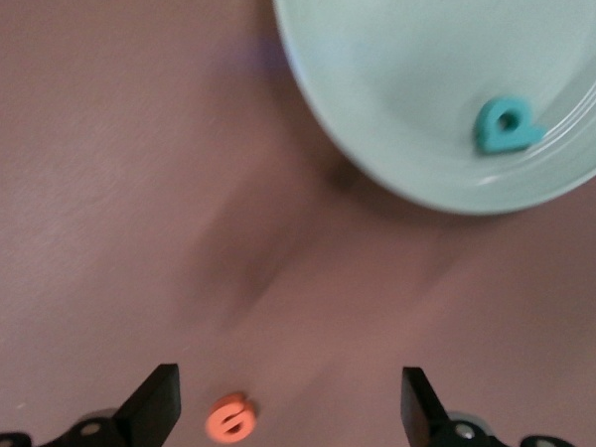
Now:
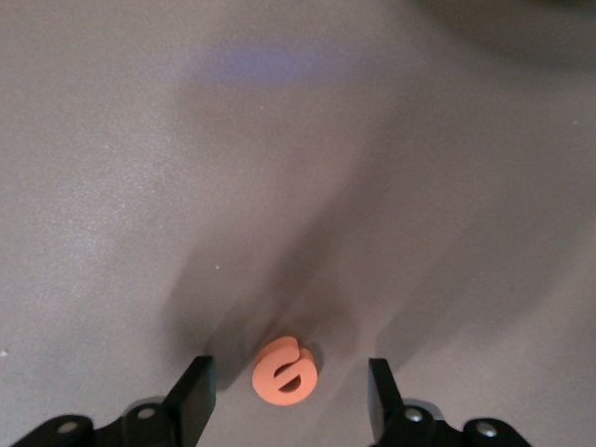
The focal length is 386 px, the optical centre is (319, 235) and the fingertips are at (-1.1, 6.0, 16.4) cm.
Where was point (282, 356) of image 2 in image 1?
[230, 409]
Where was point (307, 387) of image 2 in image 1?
[246, 431]
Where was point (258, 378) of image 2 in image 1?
[210, 425]
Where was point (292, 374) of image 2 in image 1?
[236, 422]
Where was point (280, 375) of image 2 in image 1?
[227, 422]
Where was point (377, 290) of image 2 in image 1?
[301, 364]
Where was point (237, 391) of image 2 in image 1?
[193, 433]
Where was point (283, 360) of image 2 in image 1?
[230, 411]
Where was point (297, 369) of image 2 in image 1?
[240, 418]
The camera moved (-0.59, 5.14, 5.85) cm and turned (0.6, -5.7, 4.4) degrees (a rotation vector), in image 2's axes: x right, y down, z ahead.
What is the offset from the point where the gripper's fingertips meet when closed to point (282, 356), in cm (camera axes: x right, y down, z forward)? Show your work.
In image 1: (230, 409)
Lens distortion: small
With the camera's turn undone = (230, 409) rotated by (-0.6, 5.7, -4.4) degrees = (283, 416)
Disparity in y = 416 - 356 = 60 px
Pixels from centre = 416 - 235 = 181 px
Depth = (focal length · move down - pixels from centre · move ahead) / disparity = (386 · 5.14 - 181 · 5.85) / 60 = (1984.04 - 1058.85) / 60 = 925.19 / 60 = 15.4 cm
Right of the camera = (x - centre x) · depth / focal length = (282 - 319) · 15.4 / 386 = -1.5 cm
Down from the camera = (y - centre y) · depth / focal length = (356 - 235) · 15.4 / 386 = 4.8 cm
Offset = (right, down, depth) - fingertips = (-1.5, 4.8, 15.4) - (-1.1, 6.0, 16.4) = (-0.4, -1.2, -1.0) cm
Would the fingertips close on that exact spot? maybe
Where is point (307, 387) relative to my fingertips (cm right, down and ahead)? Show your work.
In image 1: (246, 431)
Lens distortion: small
With the camera's turn undone = (246, 431) rotated by (-0.6, 5.7, -4.4) degrees = (300, 437)
Disparity in y = 437 - 387 = 50 px
Pixels from centre = 437 - 235 = 202 px
Depth = (focal length · move down - pixels from centre · move ahead) / disparity = (386 · 5.14 - 202 · 5.85) / 50 = (1984.04 - 1181.7) / 50 = 802.34 / 50 = 16.0 cm
Right of the camera = (x - centre x) · depth / focal length = (307 - 319) · 16.0 / 386 = -0.5 cm
Down from the camera = (y - centre y) · depth / focal length = (387 - 235) · 16.0 / 386 = 6.3 cm
Offset = (right, down, depth) - fingertips = (-0.5, 6.3, 16.0) - (-1.1, 6.0, 16.4) = (0.6, 0.3, -0.4) cm
Would the fingertips close on that exact spot? yes
